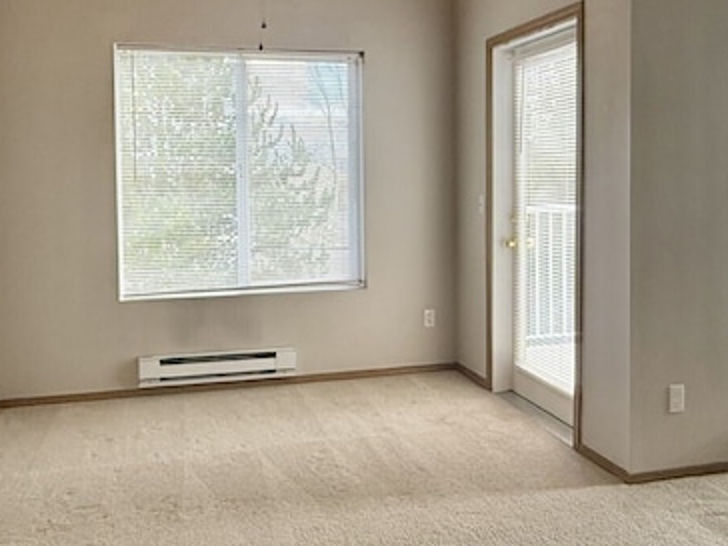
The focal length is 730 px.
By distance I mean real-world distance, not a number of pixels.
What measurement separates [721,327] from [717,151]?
0.79 meters

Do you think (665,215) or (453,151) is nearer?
(665,215)

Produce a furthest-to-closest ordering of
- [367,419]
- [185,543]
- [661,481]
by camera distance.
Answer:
[367,419] → [661,481] → [185,543]

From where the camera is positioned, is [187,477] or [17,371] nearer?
[187,477]

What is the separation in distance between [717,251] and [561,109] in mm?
1133

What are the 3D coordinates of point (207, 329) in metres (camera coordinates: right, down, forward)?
(-0.99, 0.34, 4.63)

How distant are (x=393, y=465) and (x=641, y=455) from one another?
1.10 metres

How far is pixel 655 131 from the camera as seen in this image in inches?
124

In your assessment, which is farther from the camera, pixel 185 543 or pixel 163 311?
pixel 163 311

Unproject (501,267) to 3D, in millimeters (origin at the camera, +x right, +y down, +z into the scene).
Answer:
(853, -46, 4562)

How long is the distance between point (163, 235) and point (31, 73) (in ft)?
4.03

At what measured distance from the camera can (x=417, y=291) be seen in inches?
198

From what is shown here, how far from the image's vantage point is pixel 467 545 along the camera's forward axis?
9.08 feet

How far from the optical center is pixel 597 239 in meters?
3.43

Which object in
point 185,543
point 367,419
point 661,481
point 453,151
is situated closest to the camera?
point 185,543

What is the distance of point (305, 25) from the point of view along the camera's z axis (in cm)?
456

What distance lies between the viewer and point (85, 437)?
3.91 m

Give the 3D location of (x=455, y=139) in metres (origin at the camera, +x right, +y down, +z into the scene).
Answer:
(0.62, -0.92, 4.92)

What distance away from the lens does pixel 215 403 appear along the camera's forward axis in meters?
4.46

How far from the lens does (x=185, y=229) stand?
4568mm

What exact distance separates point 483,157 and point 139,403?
260 cm

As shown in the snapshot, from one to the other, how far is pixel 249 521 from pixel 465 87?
120 inches

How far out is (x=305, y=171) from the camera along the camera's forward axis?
4734 millimetres
